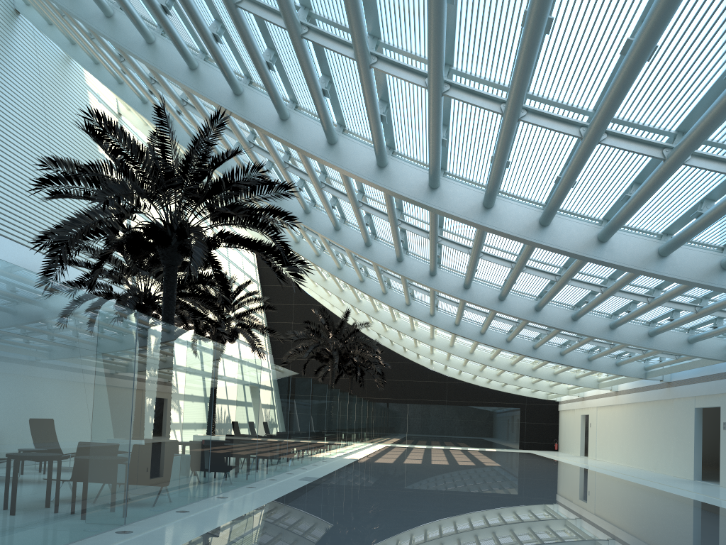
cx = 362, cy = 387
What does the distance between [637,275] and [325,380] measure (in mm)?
31531

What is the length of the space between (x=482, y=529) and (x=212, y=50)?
8.22 metres

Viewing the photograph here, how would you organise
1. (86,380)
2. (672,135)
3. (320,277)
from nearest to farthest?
(86,380) → (672,135) → (320,277)

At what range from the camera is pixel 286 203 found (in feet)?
55.3

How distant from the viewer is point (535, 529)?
8928mm

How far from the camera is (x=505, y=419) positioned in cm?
3897

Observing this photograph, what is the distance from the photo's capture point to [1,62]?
17.0 meters

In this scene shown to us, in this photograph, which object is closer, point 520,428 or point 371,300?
point 371,300

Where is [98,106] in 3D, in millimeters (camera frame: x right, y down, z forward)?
(-9608, -10208, 22488)

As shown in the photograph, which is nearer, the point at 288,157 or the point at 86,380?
the point at 86,380

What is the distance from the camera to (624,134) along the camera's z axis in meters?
7.04

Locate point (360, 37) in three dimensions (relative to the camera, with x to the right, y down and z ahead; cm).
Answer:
(-3, -391, 691)

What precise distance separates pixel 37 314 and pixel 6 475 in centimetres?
150

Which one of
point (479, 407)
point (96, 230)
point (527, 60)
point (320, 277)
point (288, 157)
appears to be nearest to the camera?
point (527, 60)

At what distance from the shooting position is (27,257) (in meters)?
16.5

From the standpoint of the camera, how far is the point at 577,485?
16219 millimetres

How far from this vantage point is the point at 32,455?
577cm

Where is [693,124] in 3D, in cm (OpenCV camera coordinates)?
(363, -289, 679)

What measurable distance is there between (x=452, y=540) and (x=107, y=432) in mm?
4354

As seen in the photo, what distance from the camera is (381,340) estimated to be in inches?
1610

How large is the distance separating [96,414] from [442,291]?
36.3 feet

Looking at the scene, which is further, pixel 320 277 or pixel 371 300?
pixel 320 277

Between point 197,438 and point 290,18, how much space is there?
6034mm
